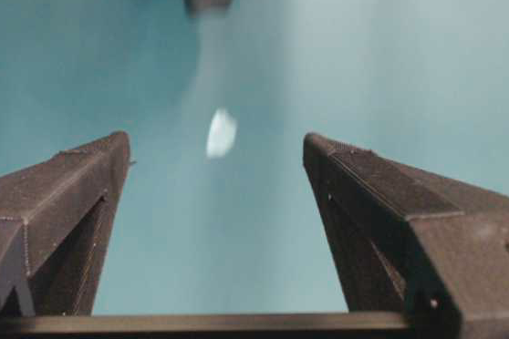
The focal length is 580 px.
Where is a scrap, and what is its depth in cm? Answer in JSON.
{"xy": [219, 133], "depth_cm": 26.5}
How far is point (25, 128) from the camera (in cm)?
25.7
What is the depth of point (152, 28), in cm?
27.2
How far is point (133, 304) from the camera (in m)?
0.246
